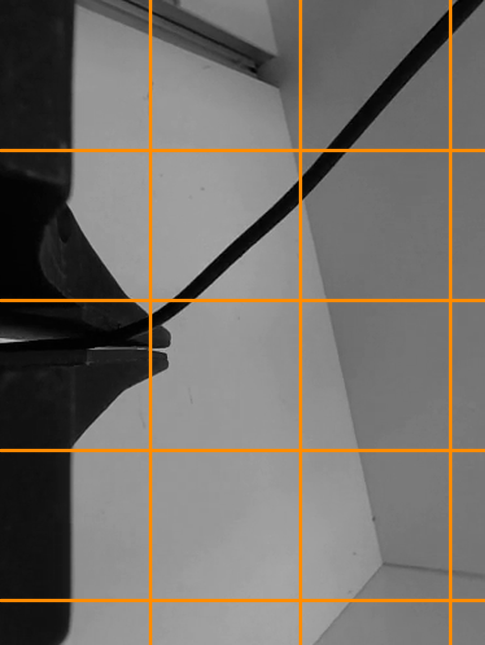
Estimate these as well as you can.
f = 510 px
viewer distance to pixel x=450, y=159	24.4in
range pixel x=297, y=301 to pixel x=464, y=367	8.8in
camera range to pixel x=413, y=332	26.4in
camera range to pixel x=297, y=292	26.6in
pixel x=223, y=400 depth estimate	20.7in
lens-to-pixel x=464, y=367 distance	25.1in
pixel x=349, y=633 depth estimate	22.5in
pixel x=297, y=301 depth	26.5in
